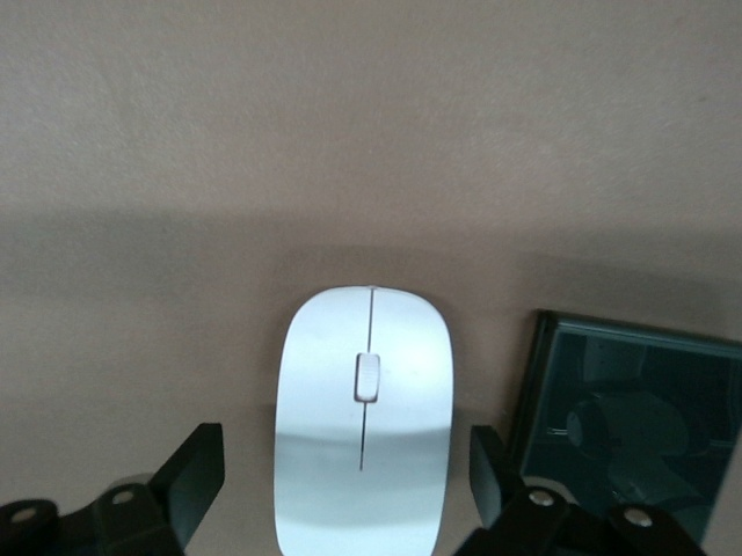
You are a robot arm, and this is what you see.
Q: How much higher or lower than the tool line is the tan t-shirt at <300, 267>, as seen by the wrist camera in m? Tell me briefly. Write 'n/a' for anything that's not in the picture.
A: n/a
Q: Locate the mouse with one point. Write 'n/a' for anything that's not in the picture.
A: <363, 423>
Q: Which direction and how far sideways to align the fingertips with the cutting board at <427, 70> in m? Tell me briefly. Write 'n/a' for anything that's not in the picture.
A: n/a
